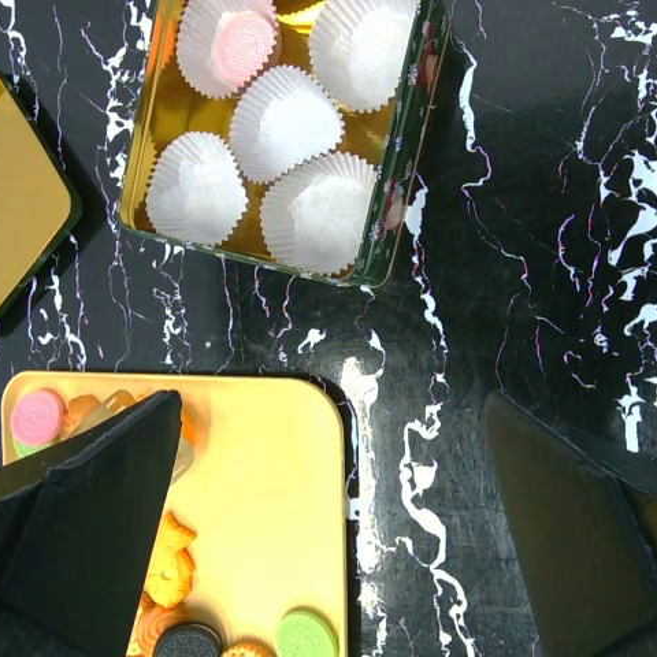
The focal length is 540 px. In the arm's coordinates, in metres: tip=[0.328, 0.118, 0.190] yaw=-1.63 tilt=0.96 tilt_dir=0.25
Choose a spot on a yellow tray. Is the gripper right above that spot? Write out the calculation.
Yellow tray: at (259, 496)
Spot straight below the gripper: (456, 373)
Offset right in the picture ≈ -0.133 m
Offset up in the picture ≈ -0.084 m
Picture right, in the arm's axes = (cos(yaw), sin(yaw)) = (cos(-1.63), sin(-1.63)) = (-0.059, -0.998)
Picture up, in the arm's axes = (-sin(yaw), cos(yaw)) = (0.998, -0.059)
Move = offset right × picture right + offset up × picture up = -0.133 × (-0.059, -0.998) + (-0.084) × (0.998, -0.059) = (-0.076, 0.138) m
New position = tip + move = (0.328, 0.118) + (-0.076, 0.138) = (0.252, 0.256) m
Length of the move = √((-0.076)² + 0.138²) = 0.158 m
Lined up (within 0.02 m)? 0.158 ≥ 0.02, so no
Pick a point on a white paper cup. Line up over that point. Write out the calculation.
White paper cup: at (286, 122)
Spot straight below the gripper: (456, 373)
Offset right in the picture ≈ -0.090 m
Offset up in the picture ≈ 0.149 m
Picture right, in the arm's axes = (cos(yaw), sin(yaw)) = (cos(-1.63), sin(-1.63)) = (-0.059, -0.998)
Picture up, in the arm's axes = (-sin(yaw), cos(yaw)) = (0.998, -0.059)
Move = offset right × picture right + offset up × picture up = -0.090 × (-0.059, -0.998) + 0.149 × (0.998, -0.059) = (0.154, 0.081) m
New position = tip + move = (0.328, 0.118) + (0.154, 0.081) = (0.482, 0.199) m
Length of the move = √(0.154² + 0.081²) = 0.174 m
Already lined up (within 0.02 m)? 0.174 ≥ 0.02, so no
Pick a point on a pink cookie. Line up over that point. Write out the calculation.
Pink cookie: at (37, 416)
Spot straight below the gripper: (456, 373)
Offset right in the picture ≈ -0.329 m
Offset up in the picture ≈ -0.038 m
Picture right, in the arm's axes = (cos(yaw), sin(yaw)) = (cos(-1.63), sin(-1.63)) = (-0.059, -0.998)
Picture up, in the arm's axes = (-sin(yaw), cos(yaw)) = (0.998, -0.059)
Move = offset right × picture right + offset up × picture up = -0.329 × (-0.059, -0.998) + (-0.038) × (0.998, -0.059) = (-0.019, 0.331) m
New position = tip + move = (0.328, 0.118) + (-0.019, 0.331) = (0.309, 0.449) m
Length of the move = √((-0.019)² + 0.331²) = 0.332 m
Already lined up (within 0.02 m)? 0.332 ≥ 0.02, so no
